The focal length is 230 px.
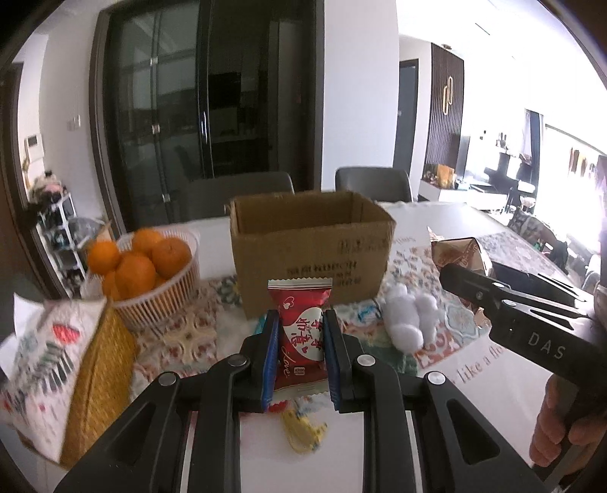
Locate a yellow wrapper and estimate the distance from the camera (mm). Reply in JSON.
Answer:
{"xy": [304, 432], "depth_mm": 198}

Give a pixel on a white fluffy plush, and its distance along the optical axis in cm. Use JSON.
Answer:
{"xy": [408, 317], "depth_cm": 29.6}

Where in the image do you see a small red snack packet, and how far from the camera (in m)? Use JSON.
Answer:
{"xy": [304, 322], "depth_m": 0.106}

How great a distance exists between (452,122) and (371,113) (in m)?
1.94

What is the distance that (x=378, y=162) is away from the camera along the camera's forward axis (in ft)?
5.17

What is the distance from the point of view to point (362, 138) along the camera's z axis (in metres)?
1.44

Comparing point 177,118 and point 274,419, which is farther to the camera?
point 177,118

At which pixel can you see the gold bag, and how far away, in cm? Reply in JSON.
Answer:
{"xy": [461, 252], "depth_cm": 13.3}

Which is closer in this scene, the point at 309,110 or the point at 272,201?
the point at 272,201

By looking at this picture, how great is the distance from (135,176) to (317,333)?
1739 millimetres

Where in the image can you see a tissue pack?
(42, 364)

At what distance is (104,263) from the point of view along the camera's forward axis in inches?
12.93

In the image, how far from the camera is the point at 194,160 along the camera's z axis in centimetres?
134.1

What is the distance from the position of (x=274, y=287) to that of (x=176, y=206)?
5.410 feet

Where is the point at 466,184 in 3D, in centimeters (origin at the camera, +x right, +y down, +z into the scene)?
(235.1, -104.6, 257.7)

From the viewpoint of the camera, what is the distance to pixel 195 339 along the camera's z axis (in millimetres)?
318

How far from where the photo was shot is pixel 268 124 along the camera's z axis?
1.48 m

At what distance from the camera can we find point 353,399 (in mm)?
62

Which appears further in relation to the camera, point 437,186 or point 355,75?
point 437,186

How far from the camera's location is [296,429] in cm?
20.3

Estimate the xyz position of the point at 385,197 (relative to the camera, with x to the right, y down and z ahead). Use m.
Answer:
(0.340, -0.242, 0.870)

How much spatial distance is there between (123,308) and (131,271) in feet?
0.21

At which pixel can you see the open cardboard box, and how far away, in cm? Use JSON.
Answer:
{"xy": [309, 258], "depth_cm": 31.2}
